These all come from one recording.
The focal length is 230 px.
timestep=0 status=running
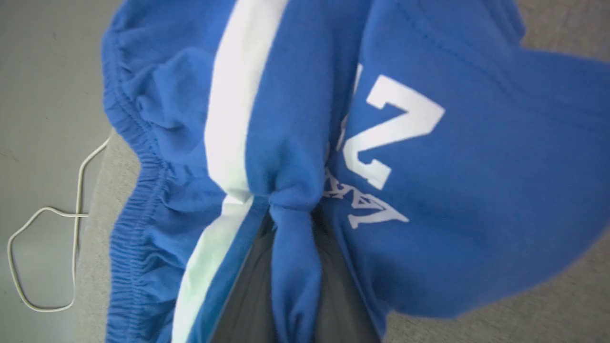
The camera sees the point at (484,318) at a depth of 10.5 centimeters.
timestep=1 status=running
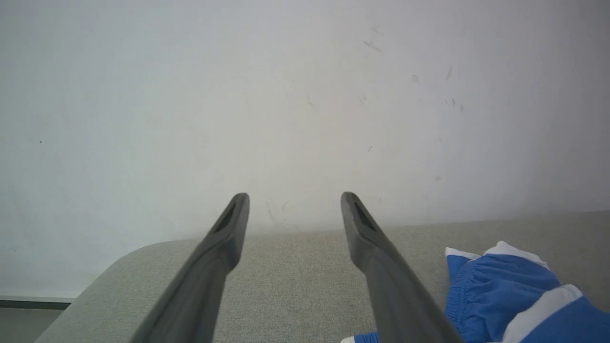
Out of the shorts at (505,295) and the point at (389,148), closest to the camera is the shorts at (505,295).
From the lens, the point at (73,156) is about 50.3 centimeters away.
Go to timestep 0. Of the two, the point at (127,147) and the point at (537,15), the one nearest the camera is the point at (537,15).
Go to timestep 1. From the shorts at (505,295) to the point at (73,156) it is 77.8 centimeters.
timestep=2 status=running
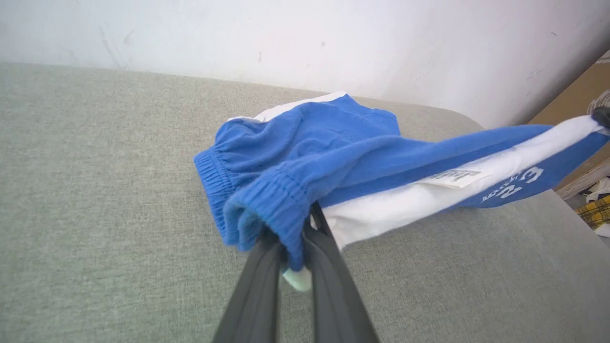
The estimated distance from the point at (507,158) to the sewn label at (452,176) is 4.4 centimeters.
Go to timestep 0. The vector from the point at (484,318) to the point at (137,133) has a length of 21.2 centimeters.
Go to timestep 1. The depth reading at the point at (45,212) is 56.8 centimeters.
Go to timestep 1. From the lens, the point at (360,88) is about 43.4 centimeters away.
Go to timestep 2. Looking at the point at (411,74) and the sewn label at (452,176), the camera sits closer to the sewn label at (452,176).
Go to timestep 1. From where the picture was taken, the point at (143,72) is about 42.9 centimeters away.
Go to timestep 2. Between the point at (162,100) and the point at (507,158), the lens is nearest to the point at (507,158).
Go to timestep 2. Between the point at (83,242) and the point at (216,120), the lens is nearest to the point at (83,242).
